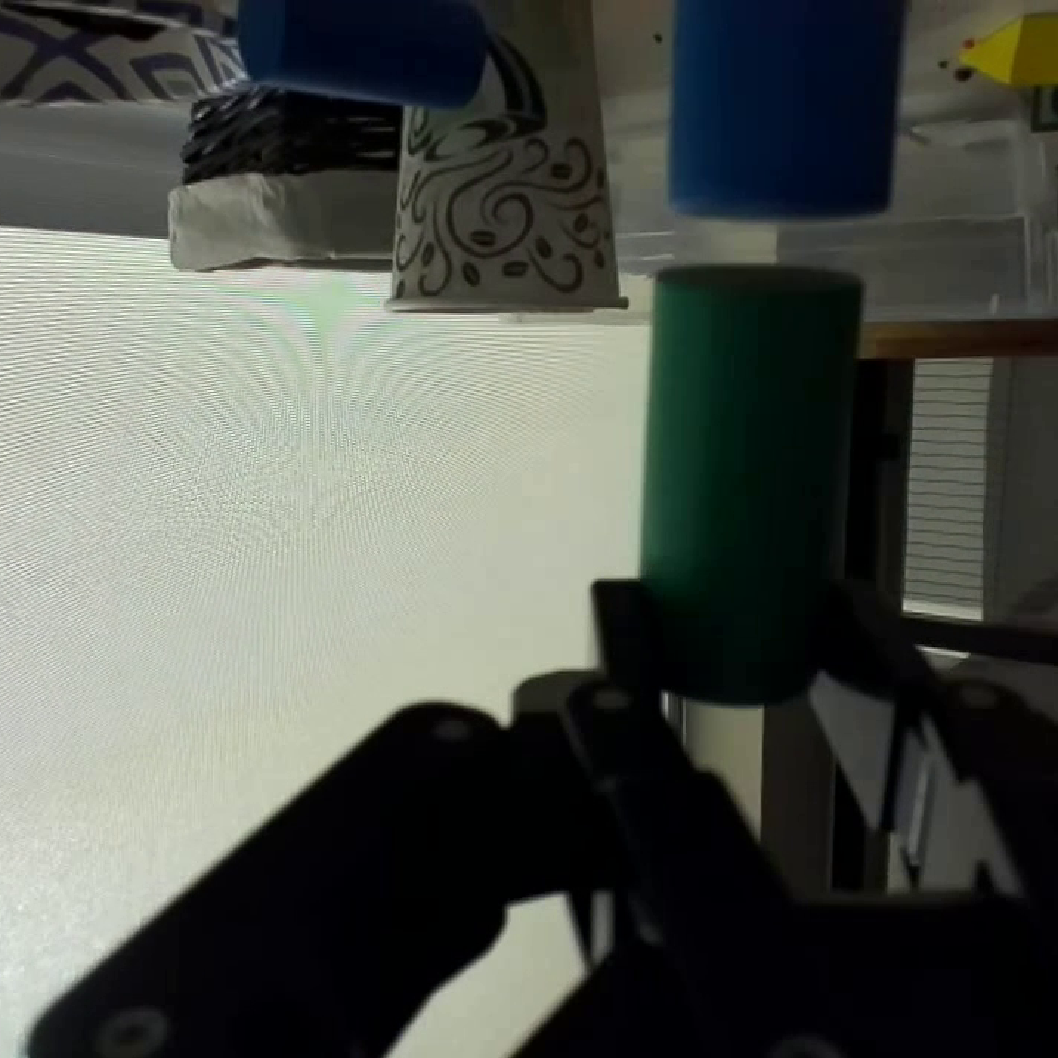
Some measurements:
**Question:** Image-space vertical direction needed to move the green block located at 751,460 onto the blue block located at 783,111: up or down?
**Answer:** up

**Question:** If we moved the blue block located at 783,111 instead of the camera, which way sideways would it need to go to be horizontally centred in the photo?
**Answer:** left

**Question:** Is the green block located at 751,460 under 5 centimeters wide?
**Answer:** yes

